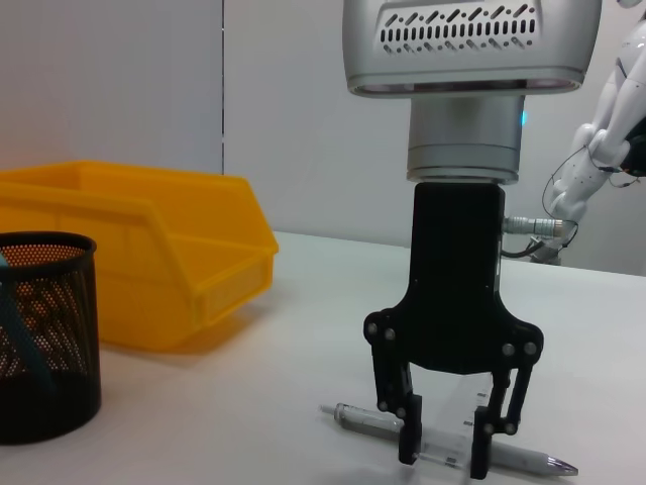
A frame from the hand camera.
1. What's the distance to the pen holder at pixel x=45, y=345 from the camera position?
0.347 meters
2. What distance separates the trash can at pixel x=50, y=384 from the camera?
0.353 meters
3. When you look at this picture and think about how far things are from the camera, which would you say is nearer, the point at x=300, y=143 or the point at x=160, y=269?
the point at x=160, y=269
4. Which would the camera see as farther away: the point at x=206, y=332 or the point at x=94, y=331?
the point at x=206, y=332
5. Could you estimate how far the point at x=340, y=203 is from the camera?
0.854 meters
